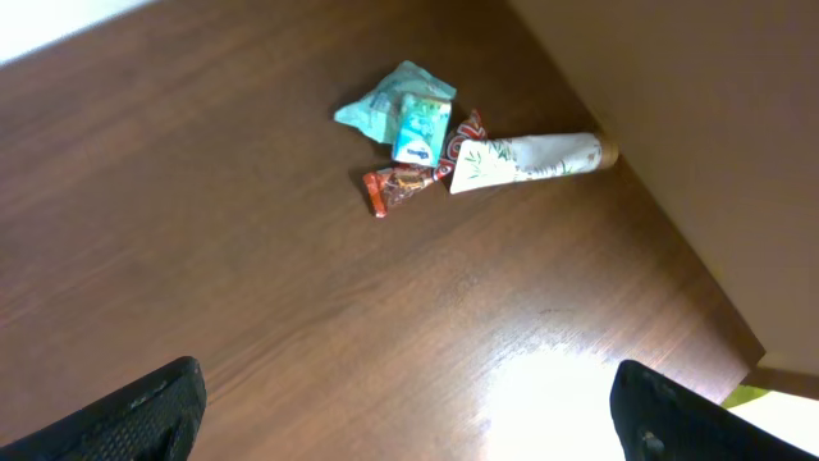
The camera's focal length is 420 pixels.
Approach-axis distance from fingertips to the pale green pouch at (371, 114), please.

Close to 16.2 inches.

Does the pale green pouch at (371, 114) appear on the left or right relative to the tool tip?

My answer: left.

